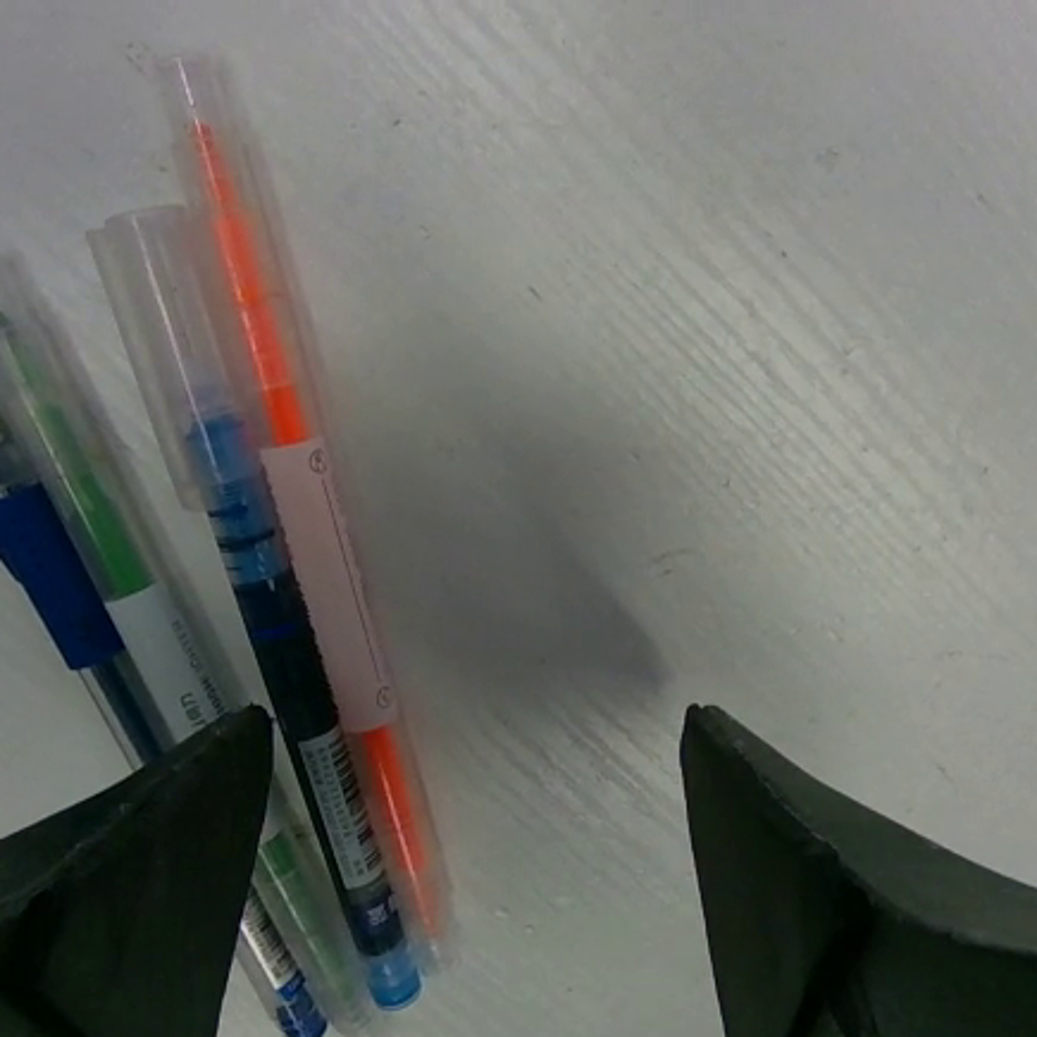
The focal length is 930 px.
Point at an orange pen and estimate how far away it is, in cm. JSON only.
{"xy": [256, 320], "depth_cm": 13.6}
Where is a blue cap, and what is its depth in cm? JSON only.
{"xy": [394, 983], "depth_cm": 17.0}
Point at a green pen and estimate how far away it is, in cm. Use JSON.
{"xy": [34, 375], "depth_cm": 13.9}
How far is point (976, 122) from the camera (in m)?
0.14
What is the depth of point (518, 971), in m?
0.18
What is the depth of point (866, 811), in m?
0.10
